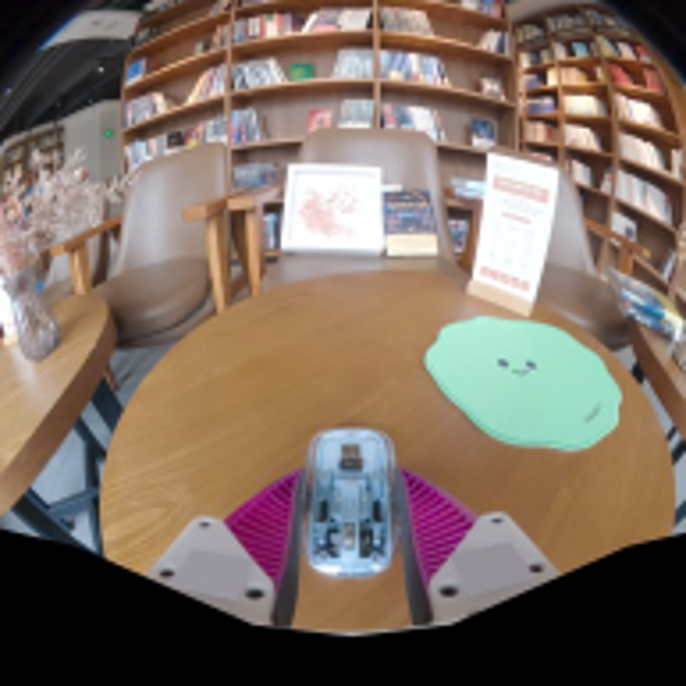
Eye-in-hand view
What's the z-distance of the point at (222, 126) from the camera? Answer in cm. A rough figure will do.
147 centimeters

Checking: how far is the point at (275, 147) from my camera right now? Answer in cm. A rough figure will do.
174 centimeters

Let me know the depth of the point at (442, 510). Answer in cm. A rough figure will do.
11 centimeters

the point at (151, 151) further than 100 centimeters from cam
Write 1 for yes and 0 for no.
1

